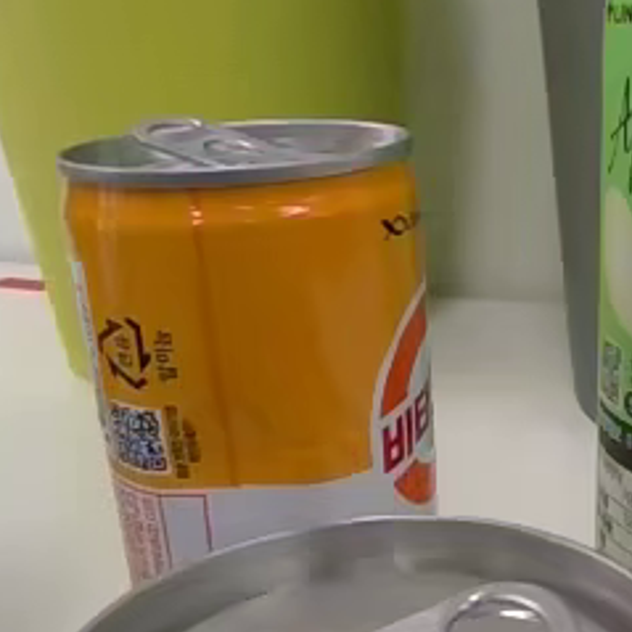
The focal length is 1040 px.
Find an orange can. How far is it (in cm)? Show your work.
Position in the image: (255, 329)
Edge pixels: (93, 359), (423, 312)
Apparent size = √((423 - 93)² + (359 - 312)²) = 333 px
Real size ≈ 4.8 cm
Distance = focal length × real size / apparent size = 1040 × 4.8 / 333 = 15.0 cm
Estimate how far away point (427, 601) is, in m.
0.095
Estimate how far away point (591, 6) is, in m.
0.318
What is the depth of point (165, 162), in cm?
14.2
